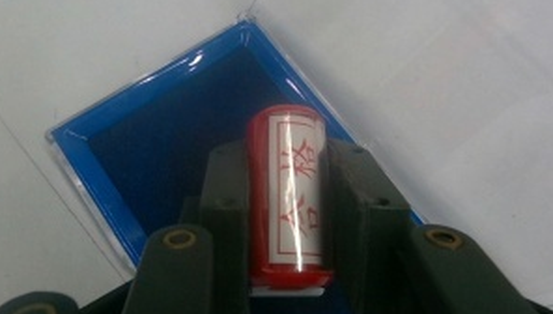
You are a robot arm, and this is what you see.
1. Not the pixel distance, the real one: how far is the box near (135, 129) from the spot at pixel (113, 124)?
Around 0.8 cm.
2. Let me know the depth of the spot at pixel (210, 268).
Its depth is about 6.3 cm.
3. How far back from the lens is the box near (135, 129)?
About 13.4 cm.
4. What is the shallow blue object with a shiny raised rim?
A tray or open box
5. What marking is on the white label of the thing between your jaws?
Red Chinese characters inside a thin red border
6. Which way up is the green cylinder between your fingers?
The cylinder between your fingers is red, not green.
